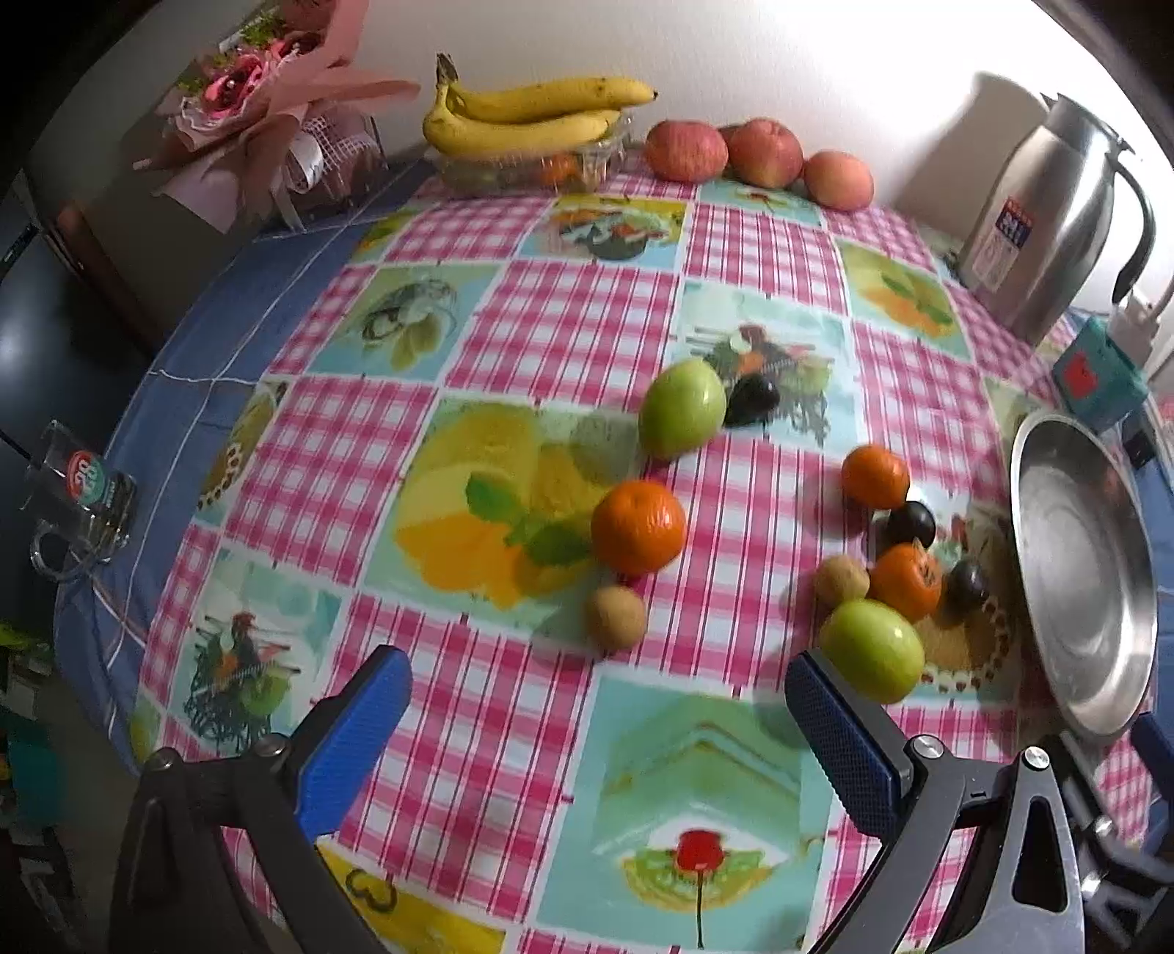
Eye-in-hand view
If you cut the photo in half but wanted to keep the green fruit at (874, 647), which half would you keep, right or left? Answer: right
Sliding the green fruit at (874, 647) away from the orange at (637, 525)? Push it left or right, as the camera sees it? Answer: right
